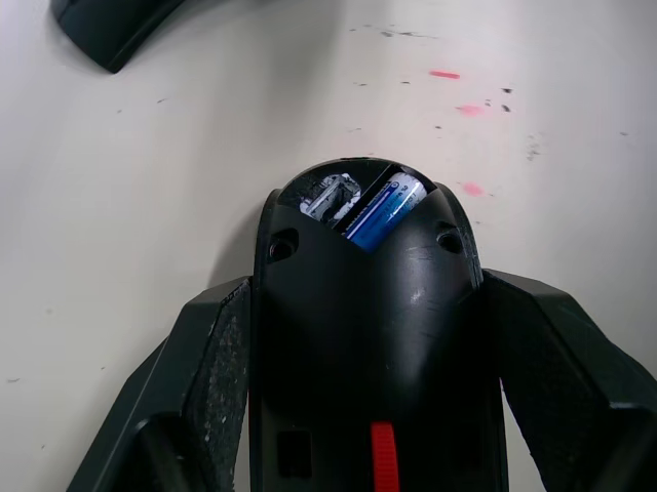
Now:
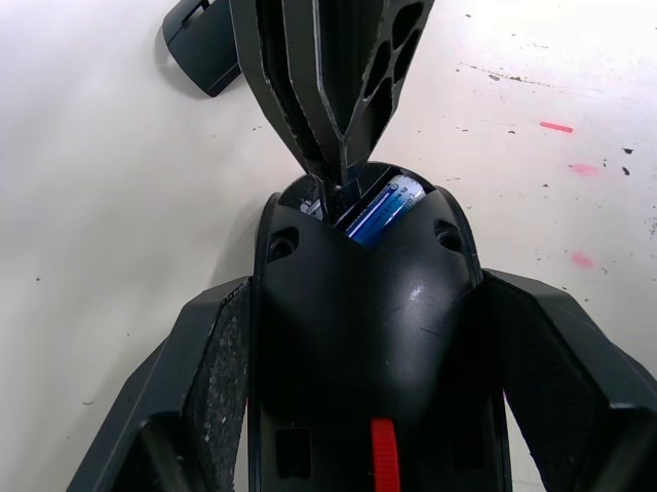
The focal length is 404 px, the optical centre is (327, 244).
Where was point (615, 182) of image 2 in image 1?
[498, 119]
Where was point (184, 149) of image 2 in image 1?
[90, 128]
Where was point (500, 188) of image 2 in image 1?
[398, 133]
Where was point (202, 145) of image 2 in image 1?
[109, 122]
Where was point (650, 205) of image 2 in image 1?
[527, 136]
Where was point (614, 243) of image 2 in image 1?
[499, 171]
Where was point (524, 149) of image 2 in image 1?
[417, 97]
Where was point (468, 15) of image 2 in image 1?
out of view
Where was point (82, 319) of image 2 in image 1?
out of view
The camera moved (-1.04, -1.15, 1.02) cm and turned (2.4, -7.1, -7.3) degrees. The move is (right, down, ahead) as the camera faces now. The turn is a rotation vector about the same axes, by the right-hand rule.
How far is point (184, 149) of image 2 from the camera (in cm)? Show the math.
In image 1: (90, 128)
Lens distortion: small
With the camera's turn undone = (90, 128) rotated by (-2.4, 7.1, 7.3) degrees = (169, 128)
Disparity in y = 128 - 149 = -21 px
Pixels from centre = 128 - 244 = -116 px
Depth = (focal length · move down - pixels from centre · move ahead) / disparity = (404 · (-1.15) - (-116) · 1.02) / (-21) = (-464.6 - (-118.32)) / (-21) = -346.28 / (-21) = 16.5 cm
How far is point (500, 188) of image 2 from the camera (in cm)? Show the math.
In image 1: (398, 133)
Lens distortion: small
With the camera's turn undone = (398, 133) rotated by (-2.4, 7.1, 7.3) degrees = (463, 161)
Disparity in x = 463 - 500 = -37 px
Pixels from centre = 463 - 327 = 136 px
Depth = (focal length · move right - pixels from centre · move ahead) / disparity = (404 · (-1.04) - 136 · 1.02) / (-37) = (-420.16 - 138.72) / (-37) = -558.88 / (-37) = 15.1 cm
